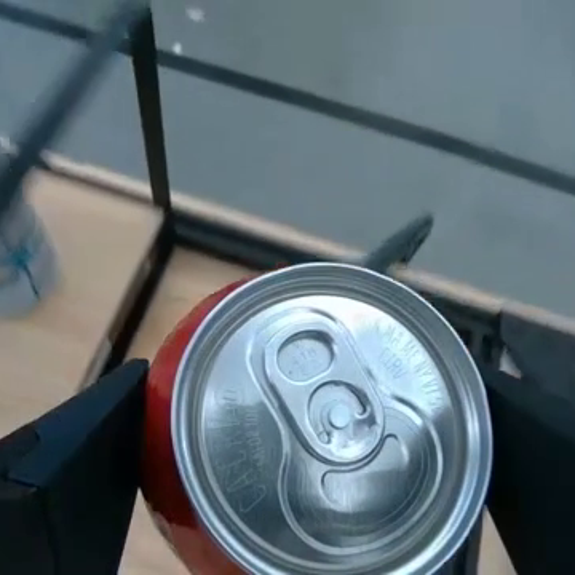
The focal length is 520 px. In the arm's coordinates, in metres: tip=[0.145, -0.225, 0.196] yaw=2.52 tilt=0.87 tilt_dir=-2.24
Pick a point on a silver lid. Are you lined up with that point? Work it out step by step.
Silver lid: at (334, 432)
Going straight down, the gripper lands at: (312, 377)
Gap right in the image ≈ 0.000 m
Gap up in the image ≈ -0.016 m
Image right, in the arm's axes = (cos(yaw), sin(yaw)) = (cos(2.52), sin(2.52)) = (-0.813, 0.582)
Image up, in the arm's axes = (-sin(yaw), cos(yaw)) = (-0.582, -0.813)
Move = gap right * image right + gap up * image up = 0.000 * (-0.813, 0.582) + (-0.016) * (-0.582, -0.813) = (0.009, 0.013) m
New position = tip + move = (0.145, -0.225) + (0.009, 0.013) = (0.154, -0.212) m
Distance to move = sqrt(0.009^2 + 0.013^2) = 0.016 m
Lined up (within 0.02 m)? 0.016 < 0.02, so yes
